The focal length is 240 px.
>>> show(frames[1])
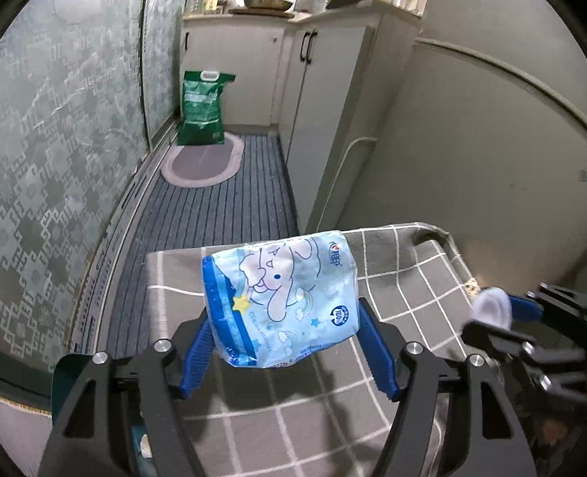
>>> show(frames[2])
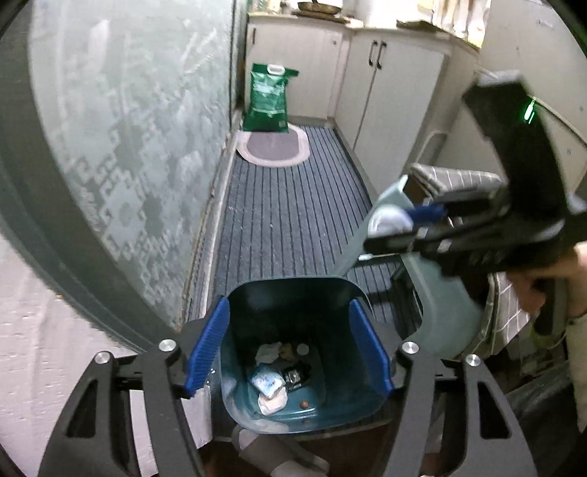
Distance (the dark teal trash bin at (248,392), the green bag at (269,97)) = 1.33 metres.
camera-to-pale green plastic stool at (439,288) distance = 0.23 metres.
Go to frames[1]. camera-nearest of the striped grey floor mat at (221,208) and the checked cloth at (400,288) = The checked cloth.
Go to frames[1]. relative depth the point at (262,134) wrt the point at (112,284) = 0.78 metres.
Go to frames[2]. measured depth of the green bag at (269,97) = 1.14 metres.
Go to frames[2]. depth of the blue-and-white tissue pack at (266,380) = 0.45 metres.
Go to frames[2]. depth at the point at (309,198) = 0.92 metres.
